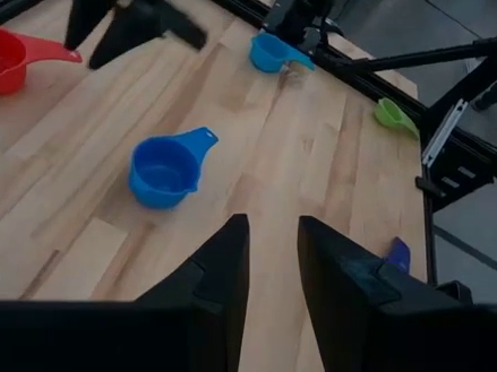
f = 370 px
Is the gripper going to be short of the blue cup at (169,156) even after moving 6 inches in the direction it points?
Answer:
yes
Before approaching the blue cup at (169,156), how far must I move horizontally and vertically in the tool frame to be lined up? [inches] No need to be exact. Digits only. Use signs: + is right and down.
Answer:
-4, 3
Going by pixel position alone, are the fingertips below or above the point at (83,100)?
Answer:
below
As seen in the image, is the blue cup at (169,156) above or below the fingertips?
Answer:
above
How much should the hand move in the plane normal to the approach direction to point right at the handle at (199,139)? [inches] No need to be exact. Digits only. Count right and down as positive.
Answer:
-3, 3
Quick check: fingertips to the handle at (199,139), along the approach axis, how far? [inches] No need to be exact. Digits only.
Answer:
14
